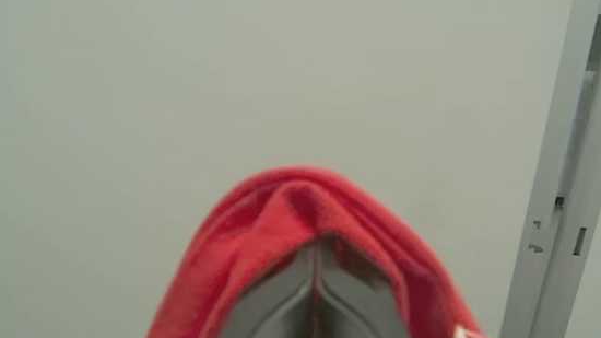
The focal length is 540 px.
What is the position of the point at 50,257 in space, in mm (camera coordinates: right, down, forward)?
(-309, 110, 659)

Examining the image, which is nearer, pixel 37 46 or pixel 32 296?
pixel 37 46

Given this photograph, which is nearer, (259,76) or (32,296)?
(259,76)

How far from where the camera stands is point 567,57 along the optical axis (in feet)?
1.955

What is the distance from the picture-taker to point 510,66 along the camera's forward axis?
59.8cm

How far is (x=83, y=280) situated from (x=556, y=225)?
0.583 m

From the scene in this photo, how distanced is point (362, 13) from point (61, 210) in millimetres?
423

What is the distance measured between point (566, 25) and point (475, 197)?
0.215m

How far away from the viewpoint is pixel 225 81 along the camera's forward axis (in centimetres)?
60.5

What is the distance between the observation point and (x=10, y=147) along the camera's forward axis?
0.627 metres

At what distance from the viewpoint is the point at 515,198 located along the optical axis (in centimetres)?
63.4

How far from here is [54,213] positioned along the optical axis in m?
0.646

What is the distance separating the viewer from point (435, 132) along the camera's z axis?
61.8cm

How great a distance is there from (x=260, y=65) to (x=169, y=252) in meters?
0.252

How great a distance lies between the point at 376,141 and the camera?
0.621 m

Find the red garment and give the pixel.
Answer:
(262, 218)

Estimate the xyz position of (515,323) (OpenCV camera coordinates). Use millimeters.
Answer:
(267, 192, 669)
